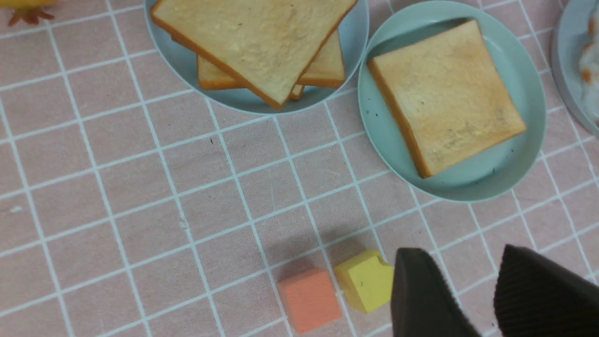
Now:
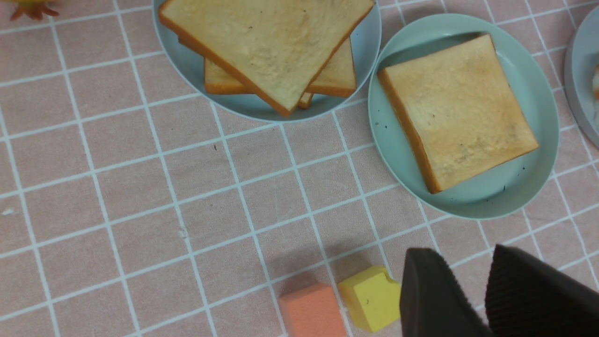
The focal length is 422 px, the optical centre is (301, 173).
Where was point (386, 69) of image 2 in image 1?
[375, 58]
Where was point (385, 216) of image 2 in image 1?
[378, 201]
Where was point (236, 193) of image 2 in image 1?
[233, 184]
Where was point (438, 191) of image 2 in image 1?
[428, 175]
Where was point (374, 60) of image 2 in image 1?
[363, 50]
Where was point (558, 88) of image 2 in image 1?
[546, 70]
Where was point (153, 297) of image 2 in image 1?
[158, 286]
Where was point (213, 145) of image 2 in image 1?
[209, 138]
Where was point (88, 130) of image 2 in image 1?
[89, 129]
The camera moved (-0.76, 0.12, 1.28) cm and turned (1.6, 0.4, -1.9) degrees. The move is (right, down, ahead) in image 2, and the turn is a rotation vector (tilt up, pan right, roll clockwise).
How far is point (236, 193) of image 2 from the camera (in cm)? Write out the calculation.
Same point in image 1: (233, 184)
Lens distortion: small
With the camera's turn undone = (233, 184) rotated by (-1.6, -0.4, 1.9) degrees = (229, 194)
Parallax in x = 229 - 236 = -7 px, too small to triangulate
Depth by eye ≈ 33.2 cm
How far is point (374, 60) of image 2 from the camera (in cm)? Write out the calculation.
Same point in image 1: (363, 50)
Lens distortion: small
With the camera's turn undone = (363, 50) rotated by (-1.6, -0.4, 1.9) degrees = (363, 65)
Parallax in x = 363 - 374 = -11 px
Pixels from centre = 363 - 301 = 62 px
Depth = (focal length * move right - pixels from centre * move ahead) / parallax = (422 * (-0.76) - 62 * 1.28) / (-11) = (-320.72 - 79.36) / (-11) = -400.08 / (-11) = 36.4 cm
